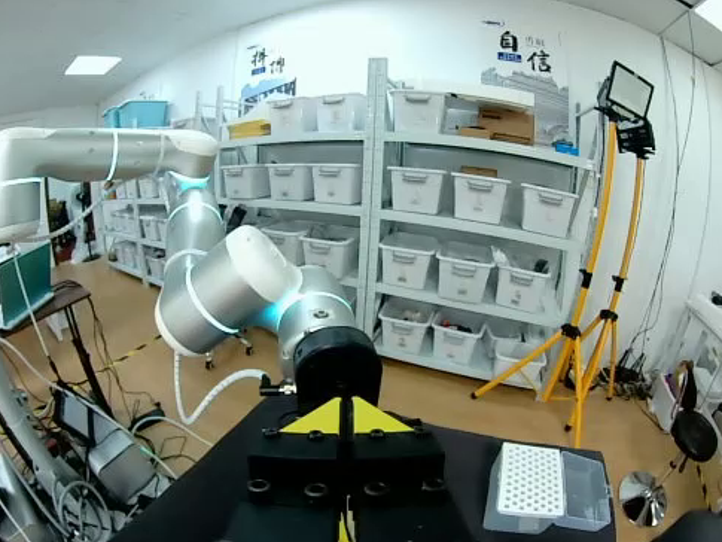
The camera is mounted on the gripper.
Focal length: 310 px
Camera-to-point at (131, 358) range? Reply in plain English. In this image, the depth of the point at (131, 358) is roughly 1.70 metres.
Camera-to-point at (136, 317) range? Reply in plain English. In this image, the depth of the point at (136, 317) is roughly 2.22 metres.
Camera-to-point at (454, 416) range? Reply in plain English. In this image, the depth of the point at (454, 416) is roughly 1.52 metres.
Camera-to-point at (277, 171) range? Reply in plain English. In this image, the depth of the point at (277, 171) is roughly 1.82 metres.
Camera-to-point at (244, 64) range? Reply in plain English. In this image, the depth of the point at (244, 64) is roughly 2.24 metres.
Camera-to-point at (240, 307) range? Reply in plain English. In this image, the depth of the point at (240, 307) is roughly 0.32 metres.
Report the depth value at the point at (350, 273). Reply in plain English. In this image, the depth of the point at (350, 273) is roughly 1.87 metres.
